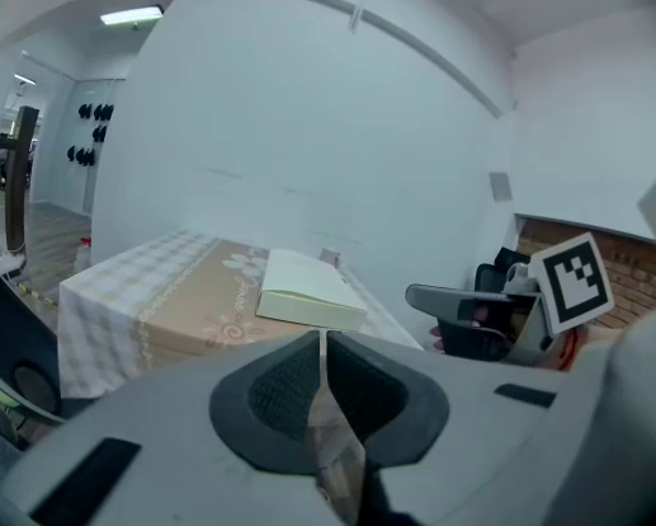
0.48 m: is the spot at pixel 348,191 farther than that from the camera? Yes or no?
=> yes
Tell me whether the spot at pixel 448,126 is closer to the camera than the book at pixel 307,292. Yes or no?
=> no
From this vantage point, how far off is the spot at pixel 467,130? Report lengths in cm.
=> 89.7 cm
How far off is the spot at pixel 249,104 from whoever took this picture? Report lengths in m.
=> 0.612 m
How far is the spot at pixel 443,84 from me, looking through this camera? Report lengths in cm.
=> 76.5 cm
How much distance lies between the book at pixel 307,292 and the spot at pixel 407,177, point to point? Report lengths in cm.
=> 84.1 cm
